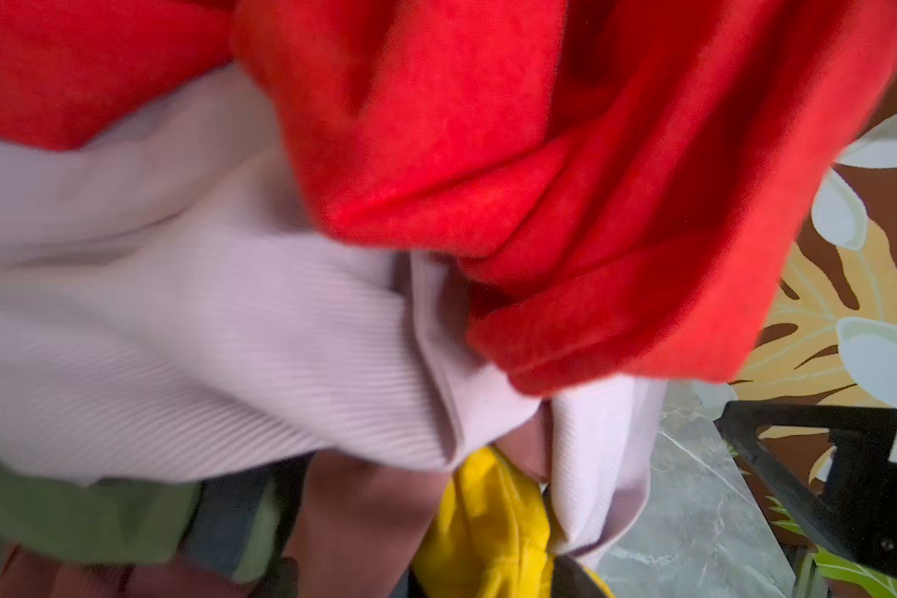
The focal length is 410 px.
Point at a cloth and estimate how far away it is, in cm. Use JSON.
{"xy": [204, 342], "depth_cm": 7.1}
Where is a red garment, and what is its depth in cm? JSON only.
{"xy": [23, 68], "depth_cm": 9.3}
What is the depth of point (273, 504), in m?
0.12
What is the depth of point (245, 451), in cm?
8.2
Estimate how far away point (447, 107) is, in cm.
5.9
